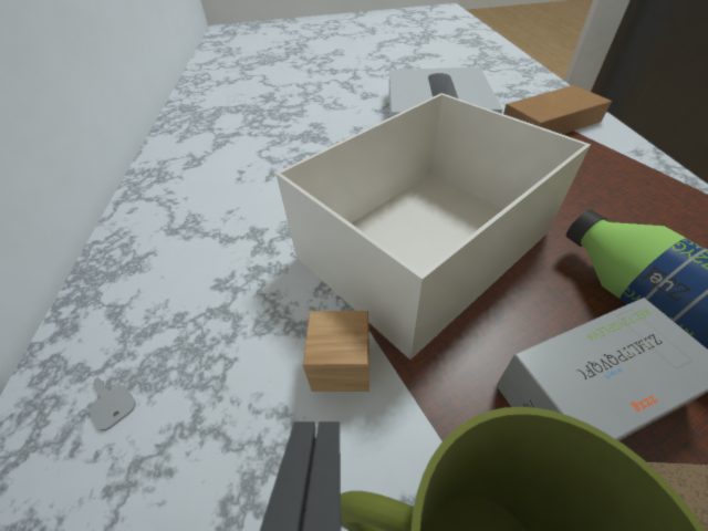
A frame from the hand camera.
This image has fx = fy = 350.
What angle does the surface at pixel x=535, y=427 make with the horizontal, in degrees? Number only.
86
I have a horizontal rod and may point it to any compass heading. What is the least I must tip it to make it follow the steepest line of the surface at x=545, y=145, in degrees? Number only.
90
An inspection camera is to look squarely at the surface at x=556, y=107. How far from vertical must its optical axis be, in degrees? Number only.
0
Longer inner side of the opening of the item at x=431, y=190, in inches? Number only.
7.7
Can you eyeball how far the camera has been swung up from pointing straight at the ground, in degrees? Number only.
42
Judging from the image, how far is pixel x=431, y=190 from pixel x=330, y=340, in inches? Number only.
9.4
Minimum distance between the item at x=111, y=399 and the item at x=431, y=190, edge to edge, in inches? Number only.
6.6
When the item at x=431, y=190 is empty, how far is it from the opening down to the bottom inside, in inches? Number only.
3.6
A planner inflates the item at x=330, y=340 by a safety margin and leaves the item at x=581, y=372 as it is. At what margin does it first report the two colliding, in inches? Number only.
3.5
